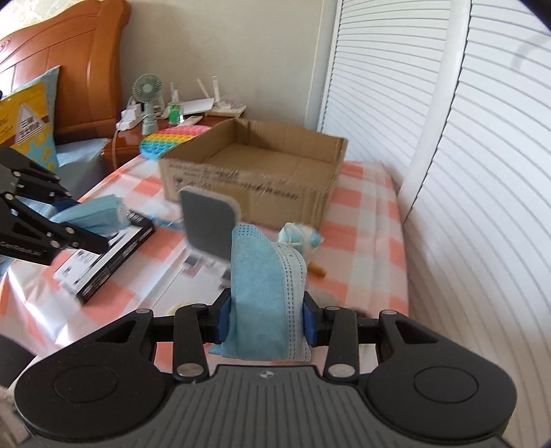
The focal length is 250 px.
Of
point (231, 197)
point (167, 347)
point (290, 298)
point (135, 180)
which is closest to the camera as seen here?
point (290, 298)

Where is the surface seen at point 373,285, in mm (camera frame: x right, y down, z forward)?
(131, 60, 292)

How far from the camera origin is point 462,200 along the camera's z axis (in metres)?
0.291

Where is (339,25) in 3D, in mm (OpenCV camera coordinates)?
(290, -834, 728)

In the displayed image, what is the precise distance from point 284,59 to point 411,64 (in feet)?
2.168

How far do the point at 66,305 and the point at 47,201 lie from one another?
0.450ft

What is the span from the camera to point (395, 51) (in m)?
0.443

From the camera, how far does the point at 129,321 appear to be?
76 mm

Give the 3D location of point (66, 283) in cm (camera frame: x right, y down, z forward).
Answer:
(-24.2, 5.7, 23.7)

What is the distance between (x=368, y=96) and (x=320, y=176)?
38.2 cm

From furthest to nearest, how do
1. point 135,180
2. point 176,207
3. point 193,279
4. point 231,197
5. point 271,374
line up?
point 135,180
point 176,207
point 231,197
point 193,279
point 271,374

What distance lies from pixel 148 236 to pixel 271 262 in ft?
0.872

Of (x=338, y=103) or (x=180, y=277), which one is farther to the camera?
(x=338, y=103)

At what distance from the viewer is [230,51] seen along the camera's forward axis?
33.53 inches

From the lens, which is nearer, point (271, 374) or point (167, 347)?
point (271, 374)

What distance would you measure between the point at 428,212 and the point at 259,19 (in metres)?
0.972

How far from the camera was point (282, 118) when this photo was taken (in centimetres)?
108.4

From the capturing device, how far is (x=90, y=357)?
0.170 feet

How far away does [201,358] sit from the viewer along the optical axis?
6.2 centimetres

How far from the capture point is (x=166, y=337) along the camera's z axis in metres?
0.084

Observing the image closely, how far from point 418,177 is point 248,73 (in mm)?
860

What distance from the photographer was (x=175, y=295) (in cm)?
26.5

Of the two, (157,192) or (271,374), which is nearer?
(271,374)
